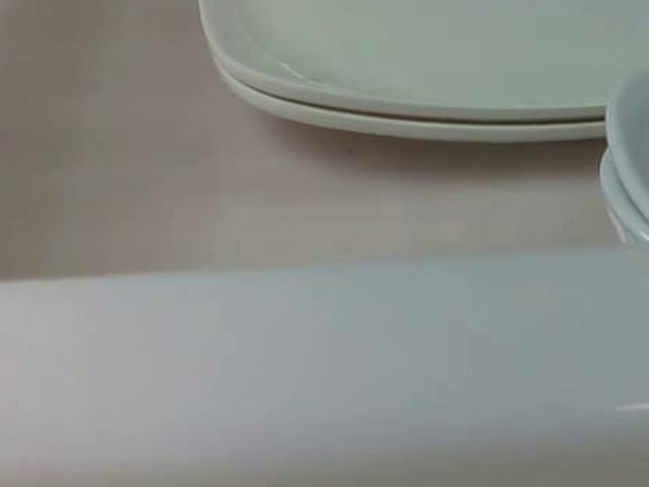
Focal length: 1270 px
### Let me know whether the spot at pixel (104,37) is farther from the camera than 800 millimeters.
No

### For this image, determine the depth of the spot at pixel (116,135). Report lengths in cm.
Around 43.3 centimeters.

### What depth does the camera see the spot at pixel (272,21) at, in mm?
Looks like 462 millimeters.

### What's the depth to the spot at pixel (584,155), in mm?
Somewhere near 405 millimeters.

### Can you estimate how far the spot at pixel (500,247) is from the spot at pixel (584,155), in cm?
Estimated: 5.7 centimeters.

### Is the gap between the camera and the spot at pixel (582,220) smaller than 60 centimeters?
Yes

